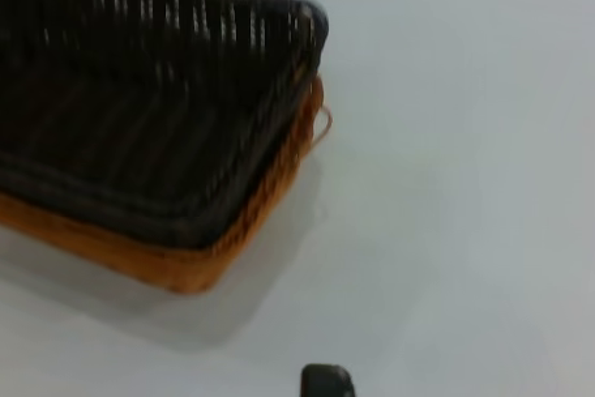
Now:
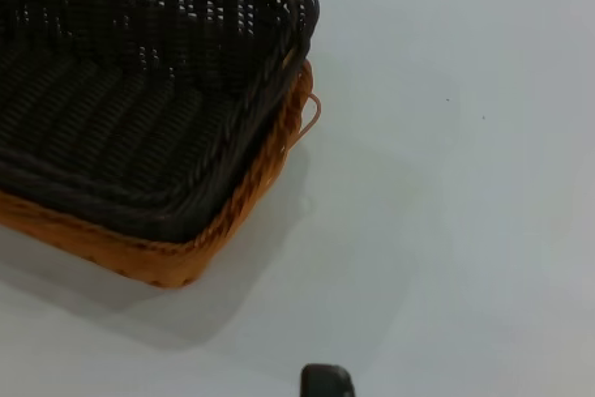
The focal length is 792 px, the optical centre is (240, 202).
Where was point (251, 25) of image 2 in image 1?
[263, 43]
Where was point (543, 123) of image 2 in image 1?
[550, 130]
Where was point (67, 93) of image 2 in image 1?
[87, 109]
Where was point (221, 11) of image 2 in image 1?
[233, 31]
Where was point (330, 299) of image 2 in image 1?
[344, 304]
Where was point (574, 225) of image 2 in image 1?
[582, 228]
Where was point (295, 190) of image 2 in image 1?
[308, 198]
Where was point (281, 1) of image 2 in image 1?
[291, 20]
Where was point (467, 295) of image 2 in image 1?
[478, 298]
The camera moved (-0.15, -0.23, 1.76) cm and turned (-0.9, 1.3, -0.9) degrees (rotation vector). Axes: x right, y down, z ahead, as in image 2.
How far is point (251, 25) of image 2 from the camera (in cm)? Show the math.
In image 1: (263, 43)
Lens distortion: small
Corrected for the turn = (263, 43) rotated by (0.9, -1.3, 0.9) degrees = (248, 30)
Shift in y = 30 - 25 = 5 px, too small to triangulate
Depth ~ 48.9 cm
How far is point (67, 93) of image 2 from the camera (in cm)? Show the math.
In image 1: (87, 109)
Lens distortion: small
Corrected for the turn = (87, 109) rotated by (0.9, -1.3, 0.9) degrees = (70, 93)
Shift in x = 70 - 67 = 3 px, too small to triangulate
Depth ~ 54.6 cm
